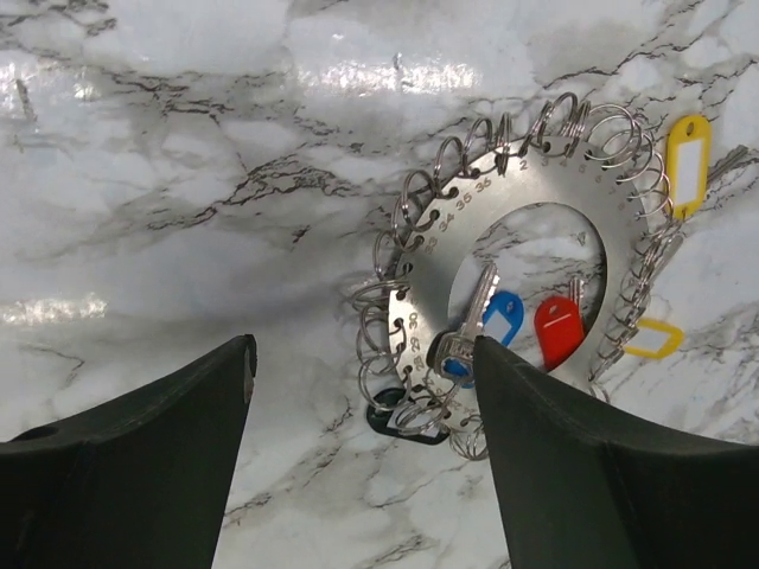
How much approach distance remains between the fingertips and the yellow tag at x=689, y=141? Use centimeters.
The gripper's remaining advance to be level with the yellow tag at x=689, y=141 is 11.0 cm.

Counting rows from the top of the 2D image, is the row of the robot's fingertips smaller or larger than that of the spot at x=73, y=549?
The row number is smaller for the robot's fingertips.

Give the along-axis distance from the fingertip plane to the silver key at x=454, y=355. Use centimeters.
Depth-wise, along the approach, the silver key at x=454, y=355 lies in front of the fingers by 2.7 cm.

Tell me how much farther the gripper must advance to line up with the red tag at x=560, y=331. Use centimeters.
Projected onto the approach axis, the distance from the fingertips to the red tag at x=560, y=331 comes to 4.8 cm.

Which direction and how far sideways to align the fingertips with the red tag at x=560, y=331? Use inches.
Seen from the wrist camera, the red tag at x=560, y=331 is offset from the fingertips by 3.7 in to the right.

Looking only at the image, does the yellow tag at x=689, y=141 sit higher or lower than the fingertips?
In the image, the yellow tag at x=689, y=141 appears higher than the fingertips.

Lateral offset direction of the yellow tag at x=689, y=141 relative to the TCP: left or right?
The lateral correction needed for the yellow tag at x=689, y=141 is to the right.

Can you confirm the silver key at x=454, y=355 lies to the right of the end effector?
yes

